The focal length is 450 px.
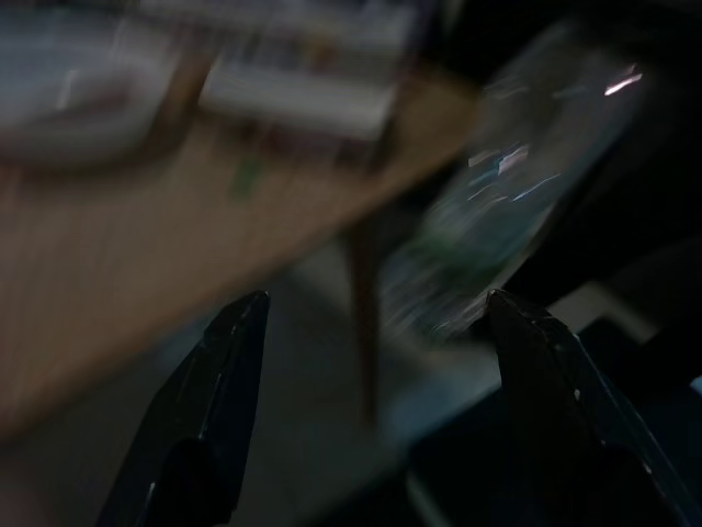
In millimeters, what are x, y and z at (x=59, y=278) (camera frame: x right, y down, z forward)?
(-165, 10, 244)

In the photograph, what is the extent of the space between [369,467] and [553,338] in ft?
2.956

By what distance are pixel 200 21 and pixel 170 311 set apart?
21.9cm

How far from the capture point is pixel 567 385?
2.94 inches

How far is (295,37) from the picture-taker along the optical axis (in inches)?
13.28

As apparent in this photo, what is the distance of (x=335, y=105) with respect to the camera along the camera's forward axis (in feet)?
1.187

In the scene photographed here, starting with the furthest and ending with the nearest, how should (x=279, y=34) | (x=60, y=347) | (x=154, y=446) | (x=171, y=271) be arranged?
(x=279, y=34)
(x=171, y=271)
(x=60, y=347)
(x=154, y=446)

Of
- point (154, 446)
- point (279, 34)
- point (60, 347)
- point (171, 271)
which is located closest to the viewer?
point (154, 446)

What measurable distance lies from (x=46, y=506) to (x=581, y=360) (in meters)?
0.993

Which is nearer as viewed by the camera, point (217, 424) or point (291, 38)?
point (217, 424)

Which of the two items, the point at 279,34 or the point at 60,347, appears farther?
the point at 279,34

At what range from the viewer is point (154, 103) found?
14.01 inches

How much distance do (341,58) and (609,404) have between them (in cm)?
34.0

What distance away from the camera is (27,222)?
270 millimetres

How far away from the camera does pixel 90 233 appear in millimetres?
274

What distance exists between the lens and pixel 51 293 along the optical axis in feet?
0.774

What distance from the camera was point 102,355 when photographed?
21.6cm

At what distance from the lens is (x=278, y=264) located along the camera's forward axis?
28.8 centimetres

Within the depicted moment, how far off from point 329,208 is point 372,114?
0.288ft

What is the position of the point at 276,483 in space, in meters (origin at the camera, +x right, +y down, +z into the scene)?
(-0.151, 0.420, 0.834)

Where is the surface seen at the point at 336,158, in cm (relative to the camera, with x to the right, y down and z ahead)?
(-1.7, -8.3, 36.3)

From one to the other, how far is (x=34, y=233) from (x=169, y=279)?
88 mm

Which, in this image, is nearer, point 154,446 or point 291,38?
point 154,446
